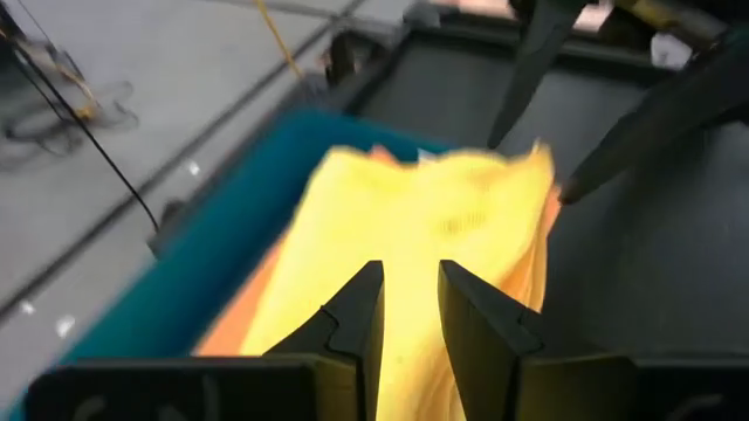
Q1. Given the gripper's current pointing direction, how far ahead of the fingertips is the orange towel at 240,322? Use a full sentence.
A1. The forward offset of the orange towel at 240,322 from the gripper's fingertips along the tool axis is 9 centimeters.

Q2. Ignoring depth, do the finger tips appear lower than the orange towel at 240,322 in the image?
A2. No.

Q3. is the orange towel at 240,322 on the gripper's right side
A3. No.

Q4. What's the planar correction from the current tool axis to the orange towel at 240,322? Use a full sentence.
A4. To line the gripper up with the orange towel at 240,322 in its own frame, it should move 9 centimeters left and 8 centimeters down.

